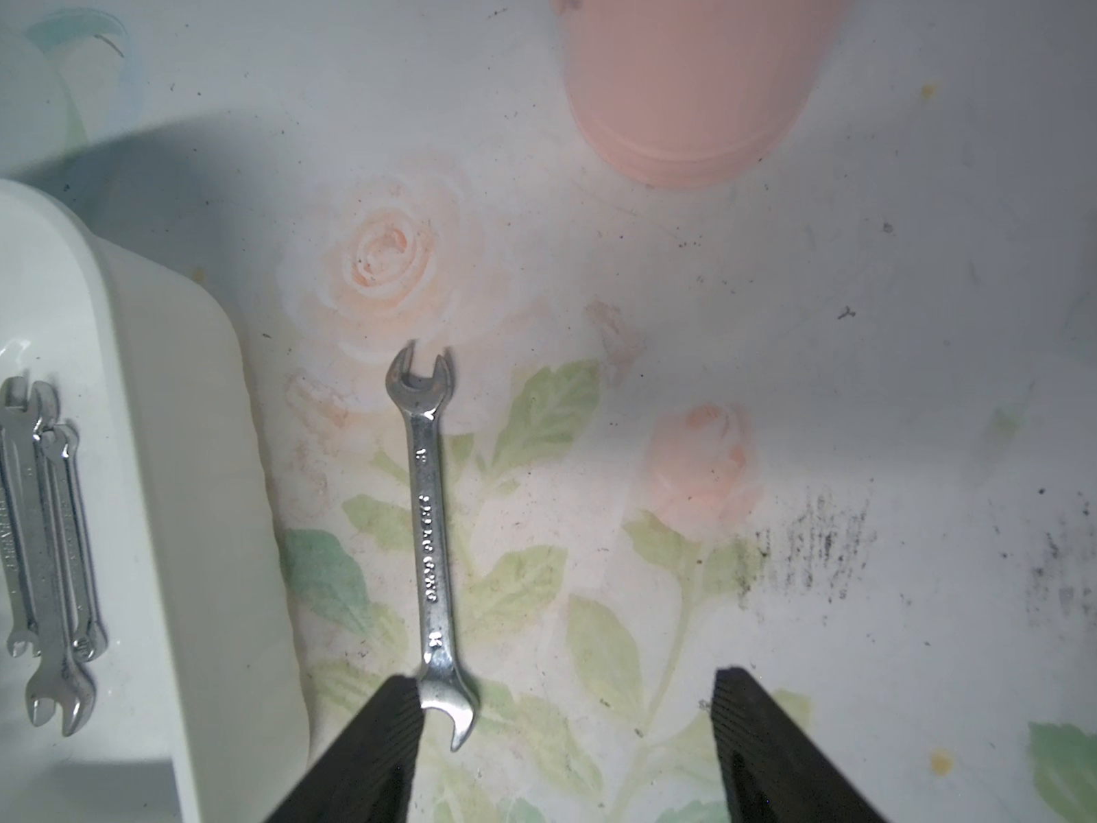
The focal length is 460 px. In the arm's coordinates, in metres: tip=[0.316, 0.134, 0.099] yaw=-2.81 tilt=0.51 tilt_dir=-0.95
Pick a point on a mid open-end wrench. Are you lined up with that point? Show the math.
Mid open-end wrench: pixel (417, 396)
Spot straight below the gripper: (589, 566)
Error right in the image ~ -0.070 m
Error up in the image ~ 0.062 m
Image right, in the arm's axes = (cos(yaw), sin(yaw)) = (cos(-2.81), sin(-2.81)) = (-0.946, -0.326)
Image up, in the arm's axes = (-sin(yaw), cos(yaw)) = (0.326, -0.946)
Move = error right * image right + error up * image up = -0.070 * (-0.946, -0.326) + 0.062 * (0.326, -0.946) = (0.086, -0.036) m
New position = tip + move = (0.316, 0.134) + (0.086, -0.036) = (0.402, 0.098) m
Distance to move = sqrt(0.086**2 + (-0.036)**2) = 0.093 m
Lined up (within 0.02 m)? 0.093 >= 0.02, so no
